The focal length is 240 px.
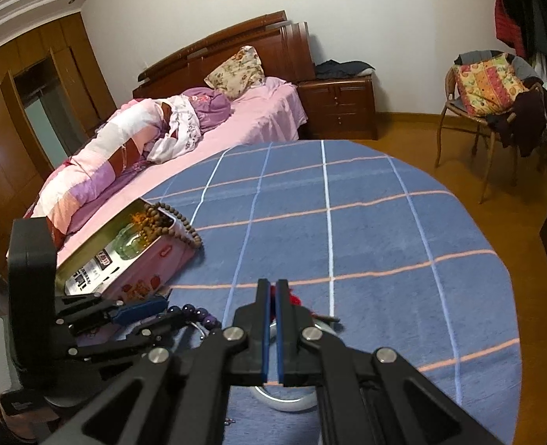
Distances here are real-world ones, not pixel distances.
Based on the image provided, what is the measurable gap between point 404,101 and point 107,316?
86.20 inches

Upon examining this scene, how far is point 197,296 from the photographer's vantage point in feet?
0.742

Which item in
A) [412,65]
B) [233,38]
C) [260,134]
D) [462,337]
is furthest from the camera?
[233,38]

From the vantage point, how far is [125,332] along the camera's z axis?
207 millimetres

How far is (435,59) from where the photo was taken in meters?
1.233

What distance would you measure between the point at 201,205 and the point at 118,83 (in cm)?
326.1

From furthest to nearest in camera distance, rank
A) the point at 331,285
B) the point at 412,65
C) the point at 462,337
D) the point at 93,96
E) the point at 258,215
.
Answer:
the point at 93,96, the point at 412,65, the point at 258,215, the point at 331,285, the point at 462,337

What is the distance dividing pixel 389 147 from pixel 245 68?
3.826 ft

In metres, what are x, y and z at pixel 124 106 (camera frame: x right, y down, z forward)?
(-0.738, -0.582, 0.931)

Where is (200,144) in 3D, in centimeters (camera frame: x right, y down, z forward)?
(-34.3, -36.9, 105.9)

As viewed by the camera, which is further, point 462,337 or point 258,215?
point 258,215

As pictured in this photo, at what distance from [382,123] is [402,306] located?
2.008 metres

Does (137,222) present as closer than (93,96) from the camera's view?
Yes

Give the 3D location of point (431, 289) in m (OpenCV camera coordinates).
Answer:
(0.125, 0.052, 0.156)

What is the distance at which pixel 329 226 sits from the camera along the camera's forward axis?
24.5 cm

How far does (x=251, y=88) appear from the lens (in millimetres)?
1504

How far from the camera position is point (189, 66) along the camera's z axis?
5.824ft

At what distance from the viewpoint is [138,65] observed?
6.682 feet

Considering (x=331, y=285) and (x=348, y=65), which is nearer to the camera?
(x=331, y=285)

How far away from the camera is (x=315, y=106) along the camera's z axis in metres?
1.560

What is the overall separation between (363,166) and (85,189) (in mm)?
1063

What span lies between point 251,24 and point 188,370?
2113 mm

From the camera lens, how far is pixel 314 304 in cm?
18.7
